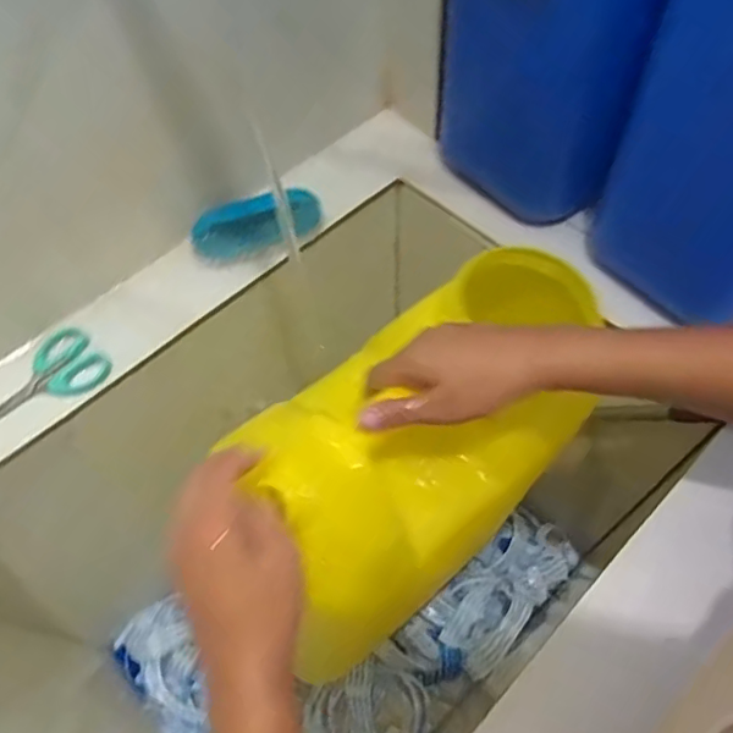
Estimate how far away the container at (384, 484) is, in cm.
49.8
